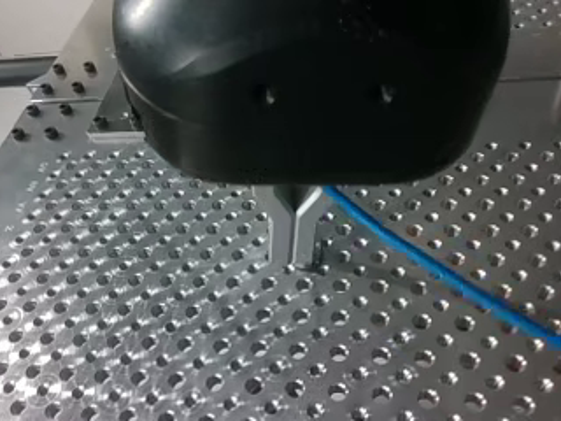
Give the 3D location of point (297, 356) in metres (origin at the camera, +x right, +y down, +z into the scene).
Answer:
(0.008, 0.075, 0.271)

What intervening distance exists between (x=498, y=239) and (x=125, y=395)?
0.21m

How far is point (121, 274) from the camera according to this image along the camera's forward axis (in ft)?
1.03

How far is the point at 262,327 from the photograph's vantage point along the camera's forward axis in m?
0.28

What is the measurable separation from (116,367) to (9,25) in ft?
6.05

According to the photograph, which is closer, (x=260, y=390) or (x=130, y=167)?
(x=260, y=390)

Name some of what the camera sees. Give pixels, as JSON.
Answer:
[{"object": "blue cable", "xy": [453, 278]}]

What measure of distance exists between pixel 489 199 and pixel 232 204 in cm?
15.5

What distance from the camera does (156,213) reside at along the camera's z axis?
34.5 centimetres

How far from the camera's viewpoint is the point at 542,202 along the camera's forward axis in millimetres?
313

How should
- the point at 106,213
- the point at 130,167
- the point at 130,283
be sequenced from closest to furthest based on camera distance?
1. the point at 130,283
2. the point at 106,213
3. the point at 130,167

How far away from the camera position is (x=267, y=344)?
273 millimetres

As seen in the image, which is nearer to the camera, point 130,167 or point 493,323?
point 493,323

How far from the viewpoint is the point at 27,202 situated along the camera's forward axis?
368 mm

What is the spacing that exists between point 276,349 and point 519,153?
197mm

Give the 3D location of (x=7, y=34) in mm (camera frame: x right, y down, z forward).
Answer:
(-929, -601, 1796)

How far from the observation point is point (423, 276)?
28.9cm

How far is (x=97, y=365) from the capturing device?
0.904ft
